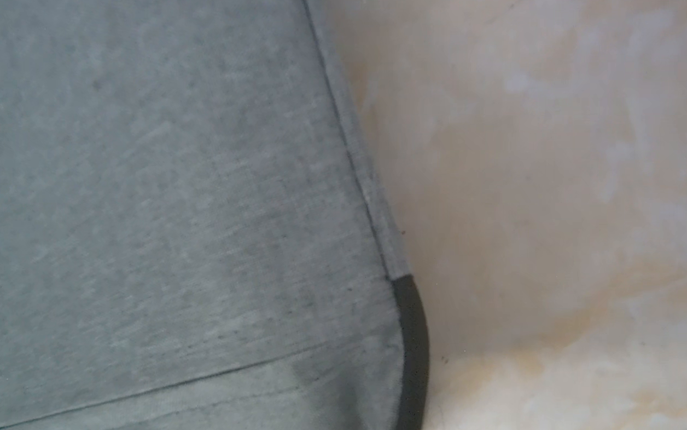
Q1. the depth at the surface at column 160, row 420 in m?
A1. About 0.115 m

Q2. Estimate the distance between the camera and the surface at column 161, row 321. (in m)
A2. About 0.110 m

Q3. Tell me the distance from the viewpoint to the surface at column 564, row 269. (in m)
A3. About 0.101 m

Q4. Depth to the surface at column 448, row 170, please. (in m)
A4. About 0.115 m

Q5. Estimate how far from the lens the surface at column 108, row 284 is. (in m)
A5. About 0.117 m

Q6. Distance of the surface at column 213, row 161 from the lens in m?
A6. About 0.103 m

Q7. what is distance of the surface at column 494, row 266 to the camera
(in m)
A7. About 0.109 m

